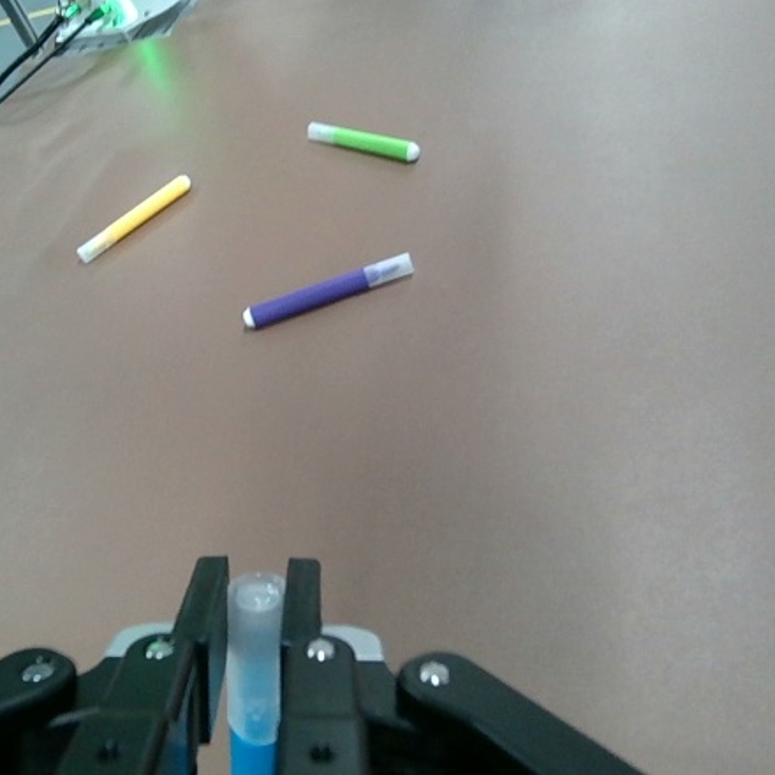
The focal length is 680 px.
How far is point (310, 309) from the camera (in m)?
0.511
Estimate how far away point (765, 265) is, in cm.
42.1
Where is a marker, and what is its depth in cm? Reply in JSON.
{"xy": [395, 268], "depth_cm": 50.7}
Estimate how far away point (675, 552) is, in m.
0.324
